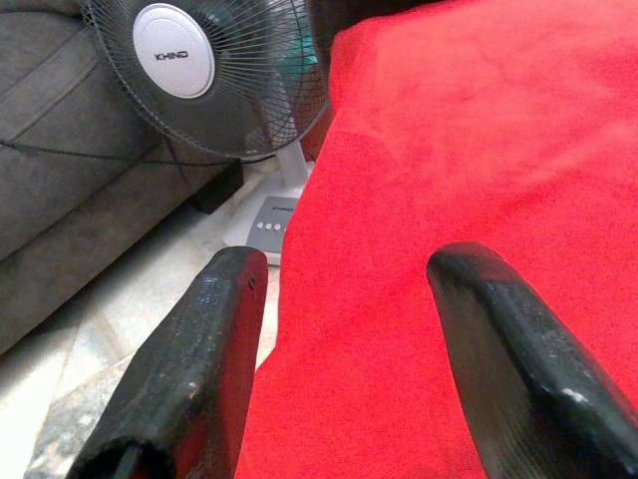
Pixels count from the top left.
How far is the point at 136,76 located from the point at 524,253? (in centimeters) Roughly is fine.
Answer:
49 cm
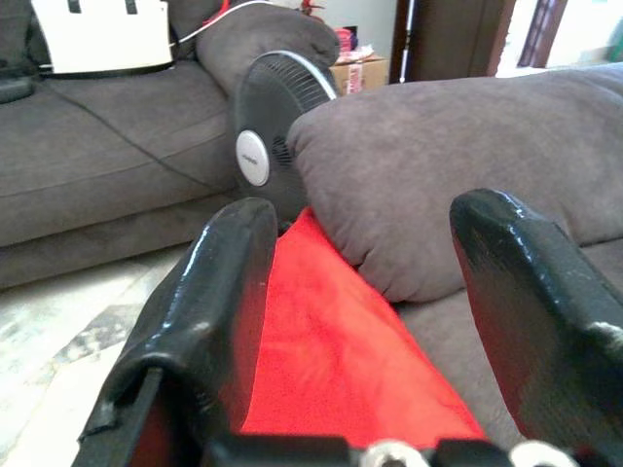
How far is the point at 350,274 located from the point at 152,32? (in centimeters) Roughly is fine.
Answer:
95 cm
